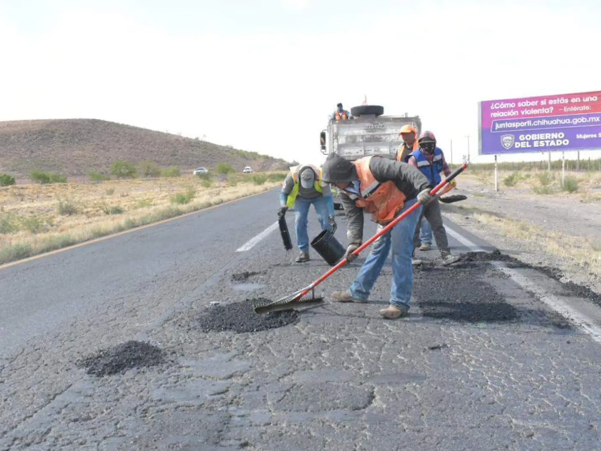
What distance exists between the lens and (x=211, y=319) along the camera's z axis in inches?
221

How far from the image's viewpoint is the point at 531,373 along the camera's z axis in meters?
4.15

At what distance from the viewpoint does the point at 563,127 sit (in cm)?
3282

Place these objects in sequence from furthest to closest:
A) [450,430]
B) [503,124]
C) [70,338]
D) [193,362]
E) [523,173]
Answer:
[523,173] → [503,124] → [70,338] → [193,362] → [450,430]

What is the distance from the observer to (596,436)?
126 inches

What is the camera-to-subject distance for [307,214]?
8868 millimetres

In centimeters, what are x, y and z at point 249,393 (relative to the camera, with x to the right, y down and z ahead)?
(-31, 102, 383)

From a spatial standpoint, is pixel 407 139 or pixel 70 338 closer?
pixel 70 338

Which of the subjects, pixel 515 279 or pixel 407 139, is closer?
pixel 515 279

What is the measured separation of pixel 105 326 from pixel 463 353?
305 centimetres

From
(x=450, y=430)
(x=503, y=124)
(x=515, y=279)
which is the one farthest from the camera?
(x=503, y=124)

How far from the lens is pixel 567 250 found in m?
10.0

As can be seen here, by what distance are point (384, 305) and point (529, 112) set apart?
29572 mm

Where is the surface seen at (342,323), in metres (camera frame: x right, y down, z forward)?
(0.36, 0.84, 5.42)

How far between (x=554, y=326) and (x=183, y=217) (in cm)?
1486

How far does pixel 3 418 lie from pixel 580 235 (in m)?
13.5

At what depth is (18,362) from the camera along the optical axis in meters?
4.60

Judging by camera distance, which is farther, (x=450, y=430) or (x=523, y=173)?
(x=523, y=173)

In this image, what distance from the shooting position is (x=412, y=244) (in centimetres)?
570

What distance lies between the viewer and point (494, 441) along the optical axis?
317cm

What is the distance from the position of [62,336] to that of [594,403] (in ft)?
13.2

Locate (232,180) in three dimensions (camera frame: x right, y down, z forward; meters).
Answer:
(-7.11, -4.68, 65.91)

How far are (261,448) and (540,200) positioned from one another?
92.2 ft
